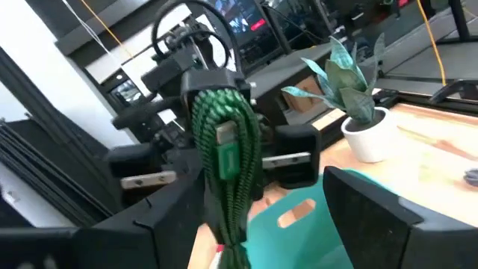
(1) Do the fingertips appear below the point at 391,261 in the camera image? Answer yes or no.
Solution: No
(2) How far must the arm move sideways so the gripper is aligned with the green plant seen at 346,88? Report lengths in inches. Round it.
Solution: 7 in to the right
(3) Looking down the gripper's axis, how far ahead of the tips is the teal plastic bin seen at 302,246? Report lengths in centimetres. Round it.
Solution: 17 cm
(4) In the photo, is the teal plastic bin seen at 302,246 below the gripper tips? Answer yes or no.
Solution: Yes
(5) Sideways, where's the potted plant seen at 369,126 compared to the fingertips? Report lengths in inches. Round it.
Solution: 9 in to the right
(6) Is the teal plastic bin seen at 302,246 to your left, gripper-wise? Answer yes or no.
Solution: No
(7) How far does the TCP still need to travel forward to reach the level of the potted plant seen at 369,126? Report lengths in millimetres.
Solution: 351 mm
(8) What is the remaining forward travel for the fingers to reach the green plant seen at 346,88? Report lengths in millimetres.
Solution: 322 mm
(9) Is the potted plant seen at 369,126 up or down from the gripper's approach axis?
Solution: Down
